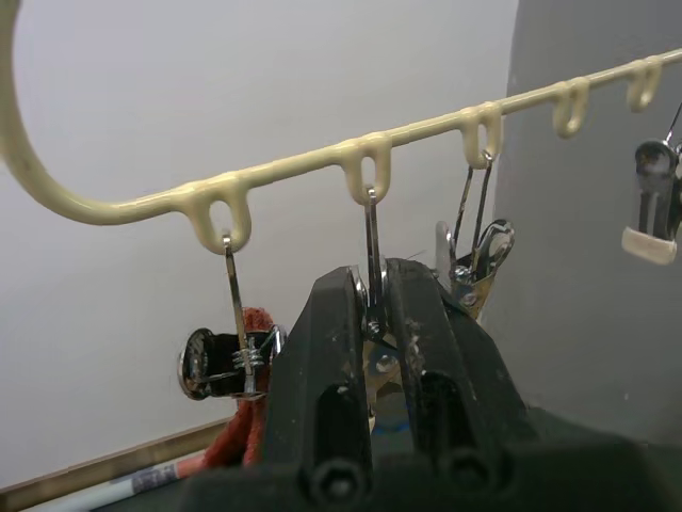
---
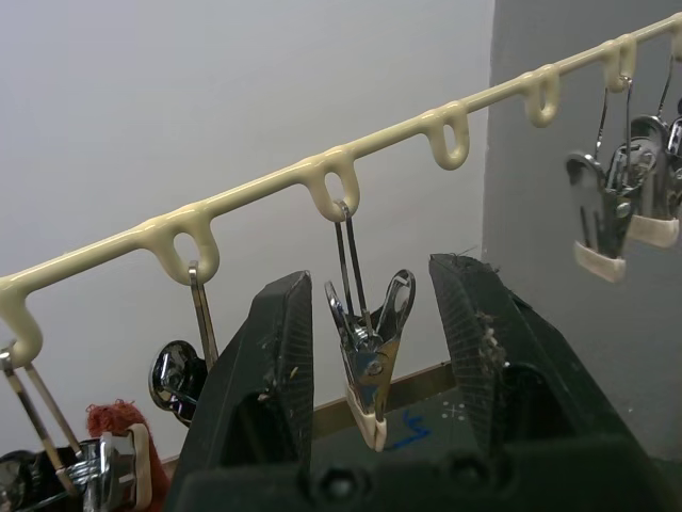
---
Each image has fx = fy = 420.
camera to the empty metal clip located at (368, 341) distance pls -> 13.3 cm
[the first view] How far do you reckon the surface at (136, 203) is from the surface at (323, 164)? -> 3.9 cm
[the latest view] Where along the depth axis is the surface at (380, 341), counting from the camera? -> 13.1 cm
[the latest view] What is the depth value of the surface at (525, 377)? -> 6.5 cm
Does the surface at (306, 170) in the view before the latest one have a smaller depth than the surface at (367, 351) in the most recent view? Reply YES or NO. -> YES
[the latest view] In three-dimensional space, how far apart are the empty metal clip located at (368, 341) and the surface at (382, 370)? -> 1.1 cm
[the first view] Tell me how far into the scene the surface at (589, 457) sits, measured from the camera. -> 4.6 cm
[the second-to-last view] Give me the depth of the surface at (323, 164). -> 8.9 cm
